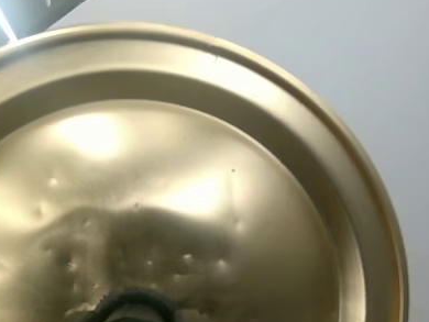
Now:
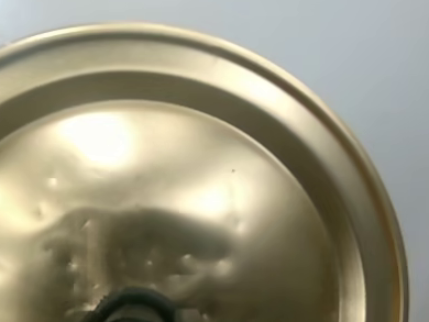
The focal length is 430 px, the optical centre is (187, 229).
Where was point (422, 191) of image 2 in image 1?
[424, 205]
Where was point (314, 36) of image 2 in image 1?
[311, 67]
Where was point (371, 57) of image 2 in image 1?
[366, 83]
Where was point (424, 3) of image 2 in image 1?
[414, 31]
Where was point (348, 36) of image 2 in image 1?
[343, 65]
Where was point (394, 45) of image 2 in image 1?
[388, 71]
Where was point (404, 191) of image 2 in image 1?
[406, 206]
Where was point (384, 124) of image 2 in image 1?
[383, 144]
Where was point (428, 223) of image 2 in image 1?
out of view
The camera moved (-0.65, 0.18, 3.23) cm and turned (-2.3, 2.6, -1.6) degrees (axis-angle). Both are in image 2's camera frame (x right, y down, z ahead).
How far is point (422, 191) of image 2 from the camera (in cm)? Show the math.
Same point in image 1: (424, 205)
Lens distortion: small
Corrected for the turn = (424, 205) rotated by (2.3, -2.6, 1.6) degrees = (401, 195)
Disparity in x = 401 - 422 = -21 px
Pixels from centre = 401 - 187 = 214 px
Depth = (focal length · move right - pixels from centre · move ahead) / disparity = (430 · (-0.65) - 214 · 3.23) / (-21) = (-279.5 - 691.22) / (-21) = -970.72 / (-21) = 46.2 cm
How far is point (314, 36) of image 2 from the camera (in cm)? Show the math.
Same point in image 1: (311, 67)
Lens distortion: small
Corrected for the turn = (311, 67) rotated by (2.3, -2.6, 1.6) degrees = (297, 52)
Disparity in x = 297 - 314 = -17 px
Pixels from centre = 297 - 187 = 110 px
Depth = (focal length · move right - pixels from centre · move ahead) / disparity = (430 · (-0.65) - 110 · 3.23) / (-17) = (-279.5 - 355.3) / (-17) = -634.8 / (-17) = 37.3 cm
